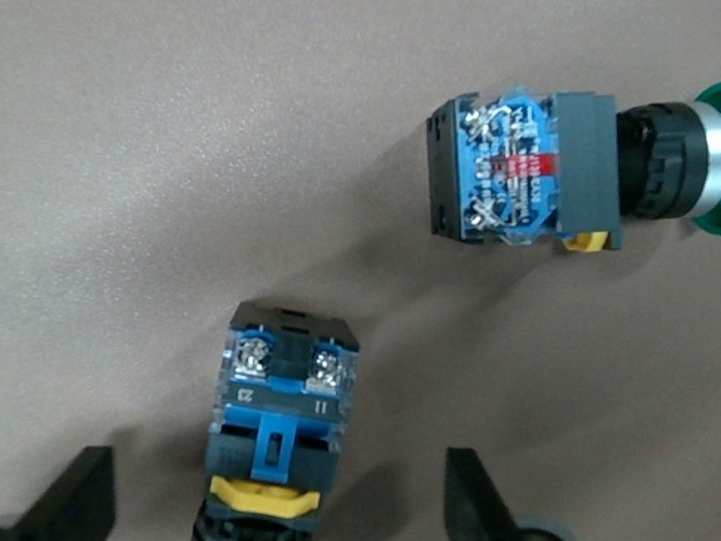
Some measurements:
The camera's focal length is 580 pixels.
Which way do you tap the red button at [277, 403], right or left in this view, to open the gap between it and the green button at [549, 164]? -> left
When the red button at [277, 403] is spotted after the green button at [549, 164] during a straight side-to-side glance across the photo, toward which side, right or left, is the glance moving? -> left
